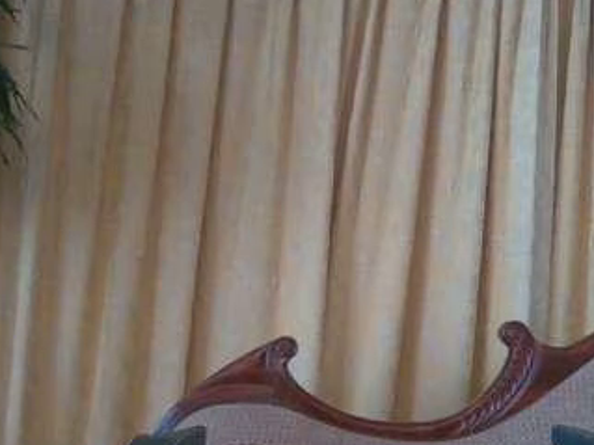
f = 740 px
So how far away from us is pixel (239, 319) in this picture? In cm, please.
About 231.7 cm from the camera.
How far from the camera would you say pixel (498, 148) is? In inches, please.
I'd estimate 91.1 in.
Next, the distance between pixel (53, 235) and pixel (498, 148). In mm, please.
1424 mm or so.
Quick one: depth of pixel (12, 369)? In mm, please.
Close to 2256 mm.
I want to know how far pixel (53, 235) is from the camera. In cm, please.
The camera is 233.8 cm from pixel (53, 235).
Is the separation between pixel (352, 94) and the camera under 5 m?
yep
